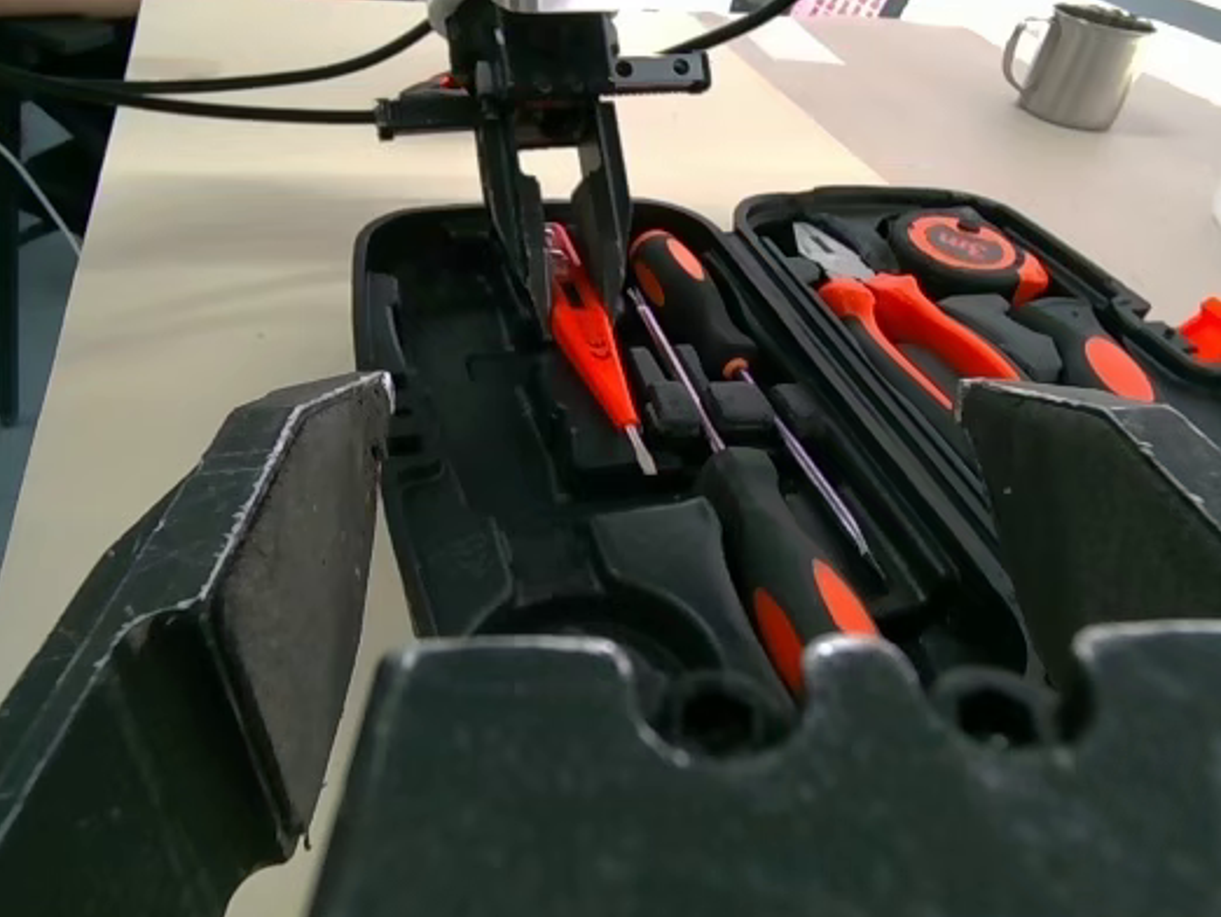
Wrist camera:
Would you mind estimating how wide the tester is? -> 2.0 centimeters
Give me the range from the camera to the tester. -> 29.3 centimeters
